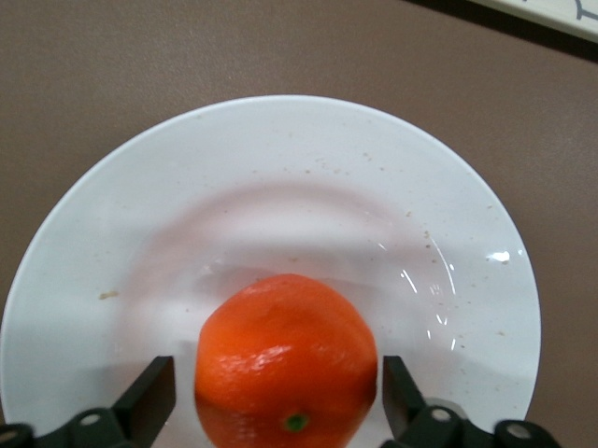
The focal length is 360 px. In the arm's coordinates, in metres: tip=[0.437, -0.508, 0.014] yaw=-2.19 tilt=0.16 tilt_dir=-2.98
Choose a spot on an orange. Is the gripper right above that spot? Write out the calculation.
Orange: pixel (288, 359)
Going straight down, the gripper lands at: (279, 364)
Error right in the image ≈ 0.001 m
Error up in the image ≈ 0.028 m
Image right, in the arm's axes = (cos(yaw), sin(yaw)) = (cos(-2.19), sin(-2.19)) = (-0.580, -0.814)
Image up, in the arm's axes = (-sin(yaw), cos(yaw)) = (0.814, -0.580)
Move = error right * image right + error up * image up = 0.001 * (-0.580, -0.814) + 0.028 * (0.814, -0.580) = (0.022, -0.017) m
Target = tip + move = (0.437, -0.508) + (0.022, -0.017) = (0.459, -0.525) m
Distance to move = sqrt(0.022^2 + (-0.017)^2) = 0.028 m
Lined up (within 0.02 m)? 0.028 >= 0.02, so no
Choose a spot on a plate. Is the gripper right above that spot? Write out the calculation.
Plate: pixel (280, 158)
Going straight down, the gripper lands at: (279, 364)
Error right in the image ≈ 0.004 m
Error up in the image ≈ 0.093 m
Image right, in the arm's axes = (cos(yaw), sin(yaw)) = (cos(-2.19), sin(-2.19)) = (-0.580, -0.814)
Image up, in the arm's axes = (-sin(yaw), cos(yaw)) = (0.814, -0.580)
Move = error right * image right + error up * image up = 0.004 * (-0.580, -0.814) + 0.093 * (0.814, -0.580) = (0.073, -0.057) m
Target = tip + move = (0.437, -0.508) + (0.073, -0.057) = (0.510, -0.565) m
Distance to move = sqrt(0.073^2 + (-0.057)^2) = 0.093 m
Lined up (within 0.02 m)? 0.093 >= 0.02, so no
